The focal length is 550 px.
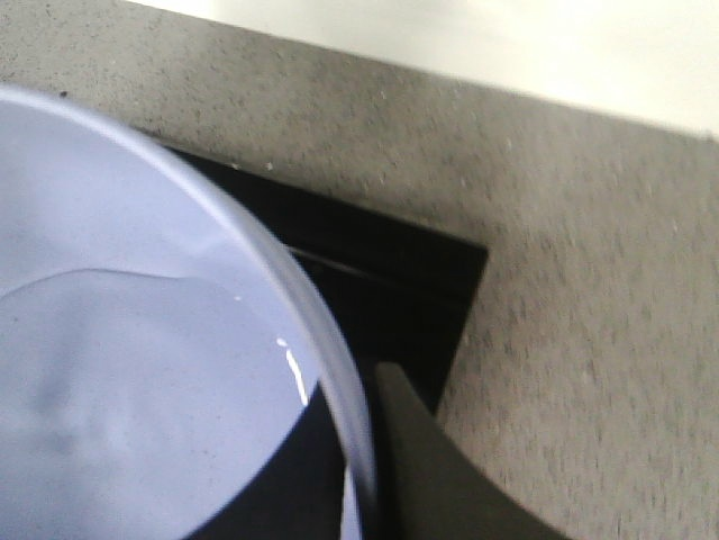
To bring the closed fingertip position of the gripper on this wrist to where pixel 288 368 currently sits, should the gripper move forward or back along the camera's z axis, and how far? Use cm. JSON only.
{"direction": "forward", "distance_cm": 2.2}

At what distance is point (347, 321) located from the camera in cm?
33.7

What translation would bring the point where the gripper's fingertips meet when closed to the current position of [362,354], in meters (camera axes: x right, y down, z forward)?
(-0.002, 0.026, 0.213)

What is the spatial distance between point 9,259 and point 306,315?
0.08 meters

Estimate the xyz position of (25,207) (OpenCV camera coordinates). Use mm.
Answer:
(-84, -13, 138)

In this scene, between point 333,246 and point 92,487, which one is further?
point 333,246

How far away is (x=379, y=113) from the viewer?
38.2 cm

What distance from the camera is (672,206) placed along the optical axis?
1.097ft

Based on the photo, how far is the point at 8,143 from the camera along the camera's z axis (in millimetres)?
129

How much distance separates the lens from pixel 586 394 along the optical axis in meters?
0.31

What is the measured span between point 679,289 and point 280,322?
27.2cm

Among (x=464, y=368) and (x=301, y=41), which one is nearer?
(x=464, y=368)

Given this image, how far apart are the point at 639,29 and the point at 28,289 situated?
30.2 cm

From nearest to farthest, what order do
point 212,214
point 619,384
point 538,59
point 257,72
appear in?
point 212,214 < point 619,384 < point 538,59 < point 257,72

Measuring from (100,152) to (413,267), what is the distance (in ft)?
0.76

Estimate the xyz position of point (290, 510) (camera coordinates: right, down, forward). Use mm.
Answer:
(-9, 30, 67)

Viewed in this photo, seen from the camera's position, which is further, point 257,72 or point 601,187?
point 257,72

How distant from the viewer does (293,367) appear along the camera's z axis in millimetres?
139

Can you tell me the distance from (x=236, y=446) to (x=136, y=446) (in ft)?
0.09

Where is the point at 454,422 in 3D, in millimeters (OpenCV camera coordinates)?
(52, 94, 315)

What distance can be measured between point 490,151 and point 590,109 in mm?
70

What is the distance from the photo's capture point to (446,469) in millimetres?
76

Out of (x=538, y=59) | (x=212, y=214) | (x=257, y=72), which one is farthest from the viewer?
(x=257, y=72)

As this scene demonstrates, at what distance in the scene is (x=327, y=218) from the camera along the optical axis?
14.09 inches

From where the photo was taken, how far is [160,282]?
0.14 metres

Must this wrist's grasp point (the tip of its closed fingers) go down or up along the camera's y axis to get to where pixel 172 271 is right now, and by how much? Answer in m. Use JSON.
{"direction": "up", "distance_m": 0.028}

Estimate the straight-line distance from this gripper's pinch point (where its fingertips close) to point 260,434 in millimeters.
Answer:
38
